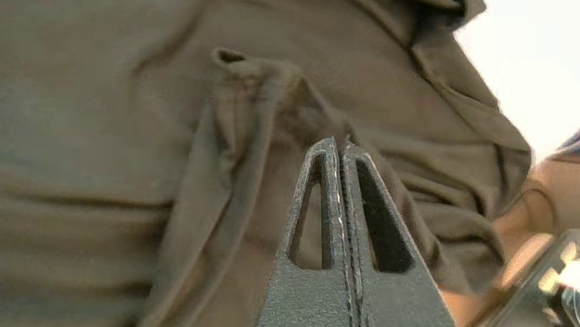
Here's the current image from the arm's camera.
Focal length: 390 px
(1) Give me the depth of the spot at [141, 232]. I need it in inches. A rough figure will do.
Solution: 7 in or so.
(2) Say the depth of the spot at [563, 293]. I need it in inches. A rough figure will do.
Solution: 16 in.
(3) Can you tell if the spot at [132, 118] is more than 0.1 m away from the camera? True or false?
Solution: True.
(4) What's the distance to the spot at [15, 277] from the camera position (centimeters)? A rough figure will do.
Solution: Its depth is about 17 cm.
